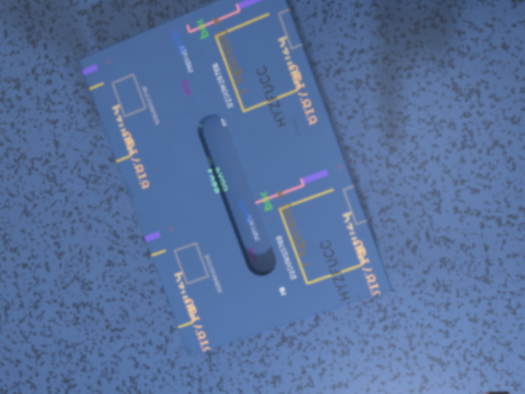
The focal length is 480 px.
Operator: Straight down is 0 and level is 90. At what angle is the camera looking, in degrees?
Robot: 9°
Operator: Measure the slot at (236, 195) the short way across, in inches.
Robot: 0.5 inches
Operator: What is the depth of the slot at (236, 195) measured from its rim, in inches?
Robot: 0.3 inches
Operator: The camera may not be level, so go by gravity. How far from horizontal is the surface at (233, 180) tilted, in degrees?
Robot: 0°
